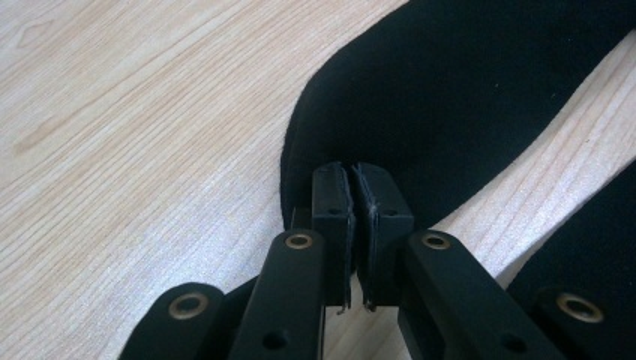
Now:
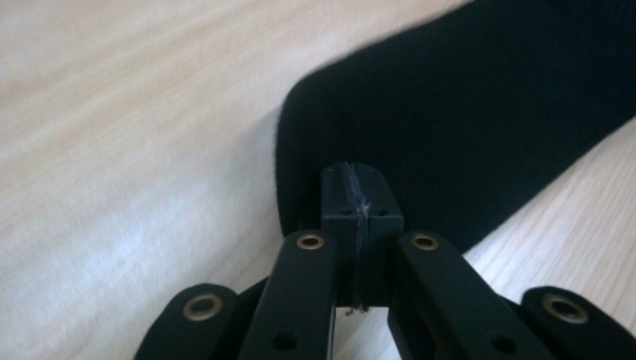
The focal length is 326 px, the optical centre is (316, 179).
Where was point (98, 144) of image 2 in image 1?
[107, 167]
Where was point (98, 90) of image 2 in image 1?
[105, 120]
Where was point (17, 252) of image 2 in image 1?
[46, 269]
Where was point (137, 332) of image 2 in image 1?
hidden
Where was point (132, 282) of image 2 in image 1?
[140, 288]
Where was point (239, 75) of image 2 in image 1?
[225, 86]
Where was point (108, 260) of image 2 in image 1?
[119, 269]
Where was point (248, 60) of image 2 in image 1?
[233, 71]
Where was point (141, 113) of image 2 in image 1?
[142, 134]
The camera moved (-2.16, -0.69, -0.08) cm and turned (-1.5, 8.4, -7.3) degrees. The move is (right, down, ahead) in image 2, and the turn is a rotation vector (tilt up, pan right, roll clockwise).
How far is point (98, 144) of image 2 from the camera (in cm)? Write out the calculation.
Same point in image 1: (107, 167)
Lens distortion: small
Without the rotation = (107, 167) rotated by (1.5, -8.4, 7.3) degrees = (36, 124)
Shift in x = 36 - 98 = -62 px
Pixels from centre = 36 - 316 = -280 px
Depth = (focal length · move right - pixels from centre · move ahead) / shift = (326 · (-2.16) - (-280) · (-0.08)) / (-62) = (-704.16 - 22.4) / (-62) = -726.56 / (-62) = 11.7 cm
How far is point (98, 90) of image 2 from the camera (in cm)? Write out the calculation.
Same point in image 1: (105, 120)
Lens distortion: small
Without the rotation = (105, 120) rotated by (1.5, -8.4, 7.3) degrees = (39, 71)
Shift in x = 39 - 98 = -59 px
Pixels from centre = 39 - 316 = -277 px
Depth = (focal length · move right - pixels from centre · move ahead) / shift = (326 · (-2.16) - (-277) · (-0.08)) / (-59) = (-704.16 - 22.16) / (-59) = -726.32 / (-59) = 12.3 cm
